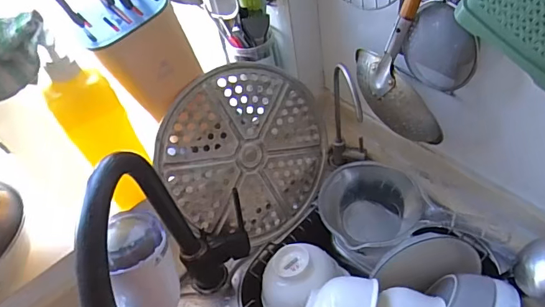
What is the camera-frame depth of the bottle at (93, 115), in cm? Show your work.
Edges: (41, 43), (144, 198)
Real size parallel to the image plane: about 24.2 cm
Apparent size = sqrt((144 - 41)^2 + (198 - 43)^2) = 186 px
Focal length: about 440 px
Depth = focal length * real size / apparent size = 440 * 24.2 / 186 = 57.2 cm
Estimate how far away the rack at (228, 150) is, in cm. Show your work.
Edges: (252, 63), (252, 246)
Real size parallel to the image plane: about 29.0 cm
Apparent size = 246 - 63 = 183 px
Depth = focal length * real size / apparent size = 440 * 29.0 / 183 = 69.7 cm
